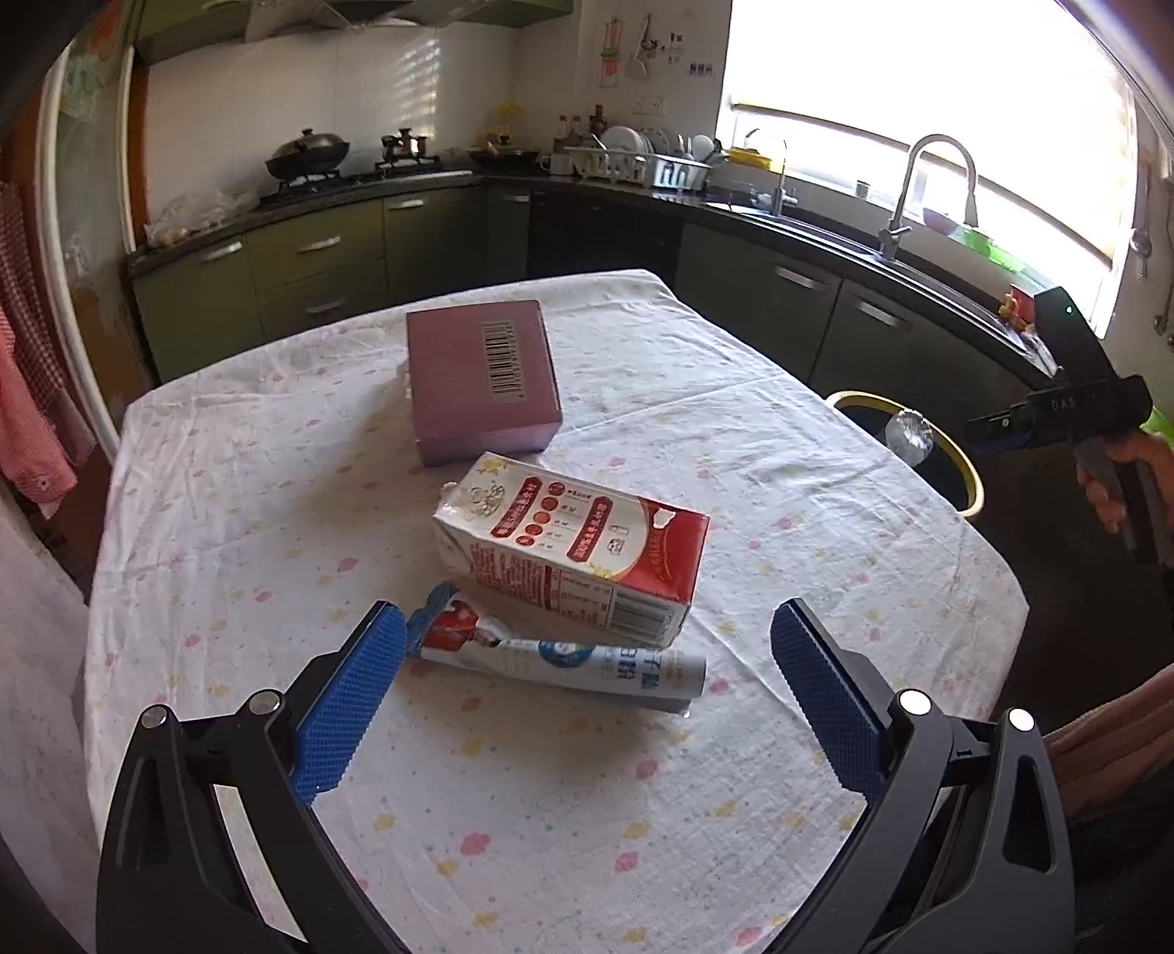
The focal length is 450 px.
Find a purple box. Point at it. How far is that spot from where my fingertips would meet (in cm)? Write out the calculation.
Where the fingertips would meet: at (581, 603), depth ≈ 13.1 cm
Purple box: at (478, 362), depth ≈ 22.7 cm
Ahead = object depth - fingertip depth = 22.7 - 13.1 = 9.6 cm
Right of the fingertips ≈ -5.4 cm
Down from the fingertips ≈ -9.9 cm
Straight-line distance = sqrt(ahead^2 + right^2 + down^2) = sqrt(9.6^2 + (-5.4)^2 + (-9.9)^2) = 14.8 cm
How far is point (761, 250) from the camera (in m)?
0.802
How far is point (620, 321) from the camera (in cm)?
44.9
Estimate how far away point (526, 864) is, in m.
0.115
